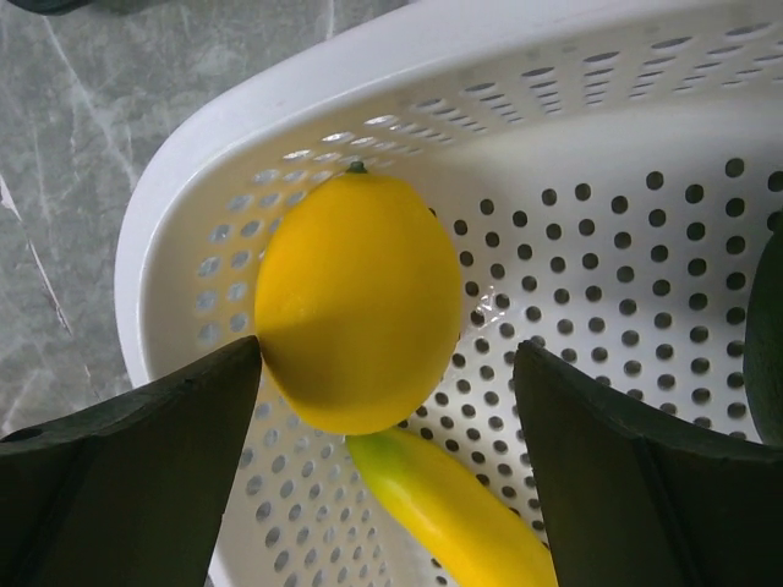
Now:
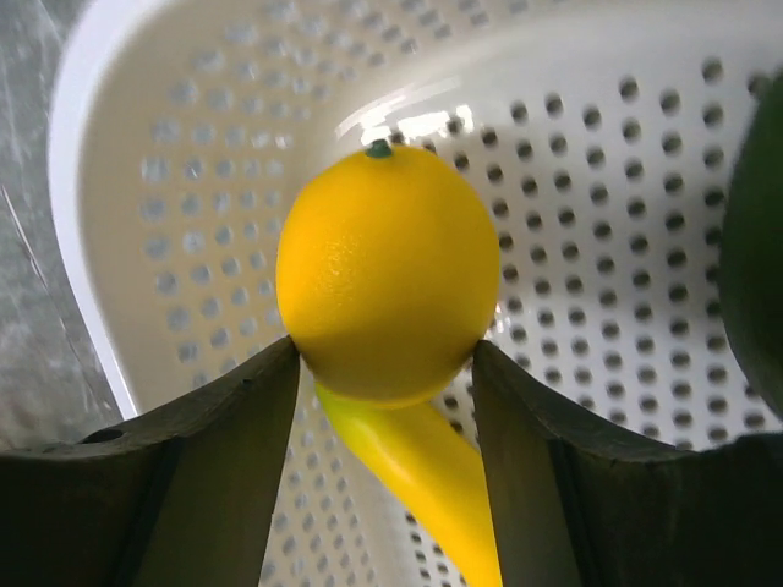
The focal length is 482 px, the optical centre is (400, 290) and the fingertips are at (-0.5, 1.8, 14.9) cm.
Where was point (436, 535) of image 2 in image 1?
[465, 583]
